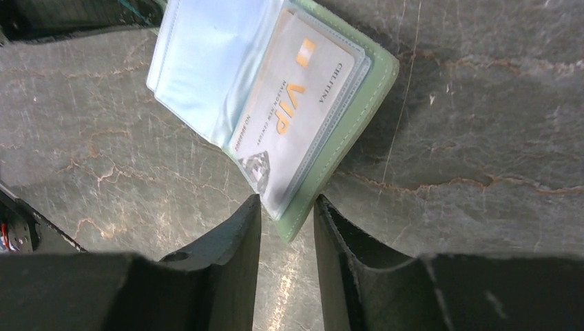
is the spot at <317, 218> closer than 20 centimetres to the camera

yes

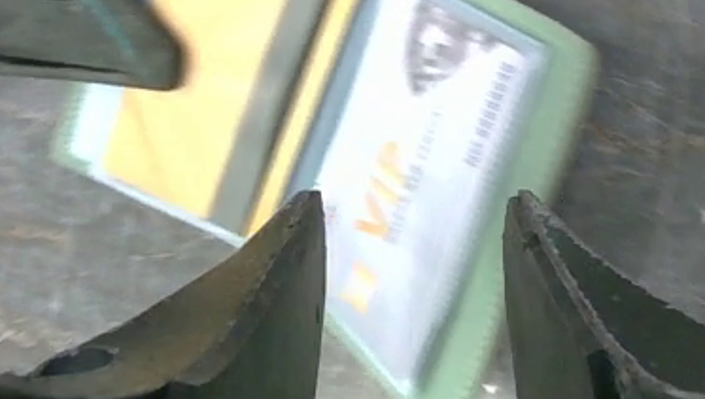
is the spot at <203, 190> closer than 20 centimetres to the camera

no

